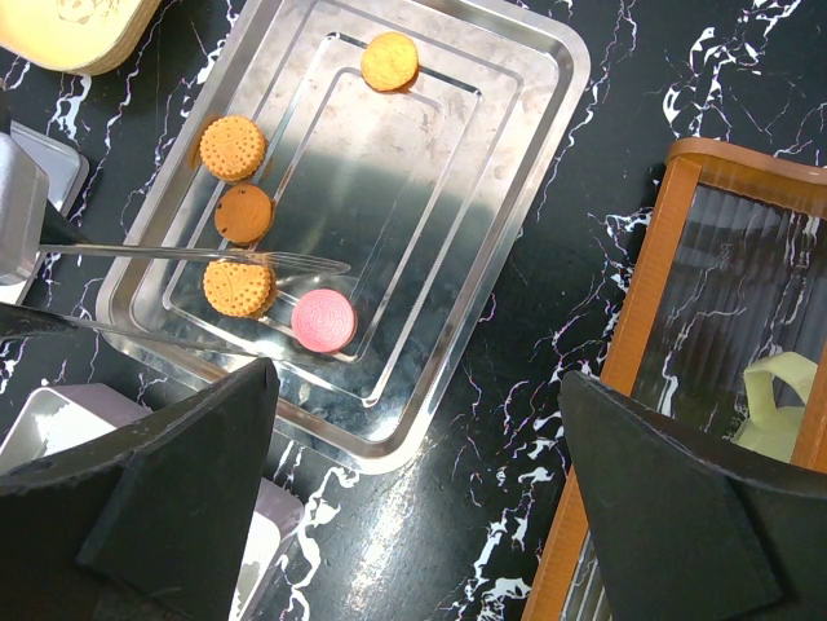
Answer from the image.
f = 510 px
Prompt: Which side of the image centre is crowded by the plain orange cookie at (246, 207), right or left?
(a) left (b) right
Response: a

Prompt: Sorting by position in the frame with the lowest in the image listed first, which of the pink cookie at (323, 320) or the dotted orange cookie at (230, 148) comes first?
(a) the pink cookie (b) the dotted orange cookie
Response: a

